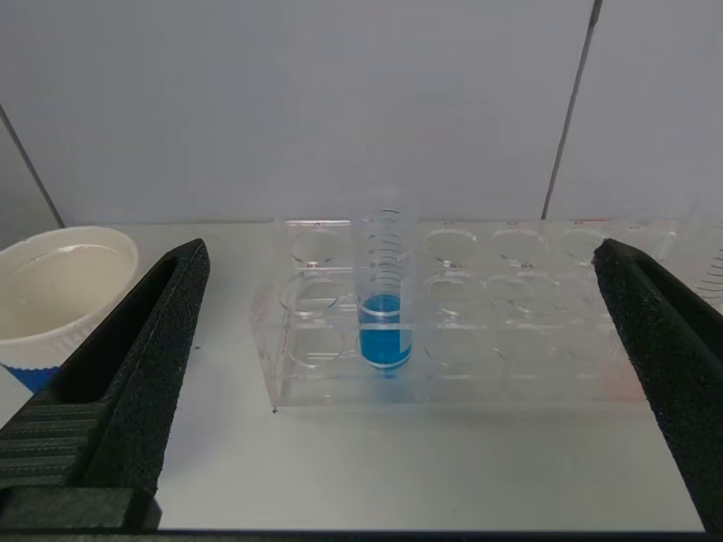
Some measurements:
I need to know: is the point at (274, 163) over 30 centimeters from the camera? (yes/no) yes
Checking: how far is the point at (205, 66) from my camera right now? 32.8 centimeters
Give the depth of the point at (561, 381) relative to the camera. 27.9 centimeters
Judging from the image, how far is the point at (205, 66) from the point at (332, 217)? 14.8 centimeters
So how far is the point at (274, 163) from the point at (561, 381)? 25.3 centimeters
How long would a straight line from the point at (645, 175) to the point at (134, 124) be? 39.0 centimeters
